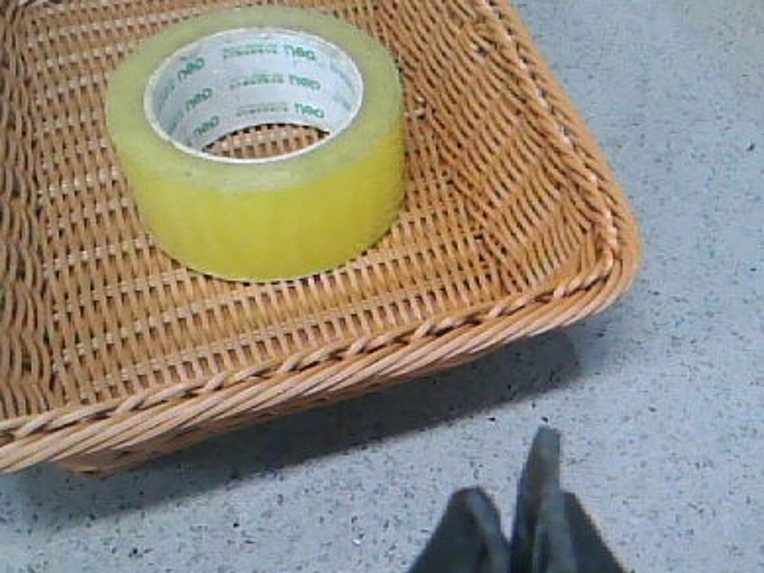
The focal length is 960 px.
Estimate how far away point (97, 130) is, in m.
0.432
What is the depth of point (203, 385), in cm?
28.7
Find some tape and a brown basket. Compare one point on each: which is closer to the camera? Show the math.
Tape: at (228, 71), depth ≈ 40.1 cm
Brown basket: at (54, 340), depth ≈ 36.1 cm
Compare the depths: 36.1 < 40.1
Closer: brown basket
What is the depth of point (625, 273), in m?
0.322
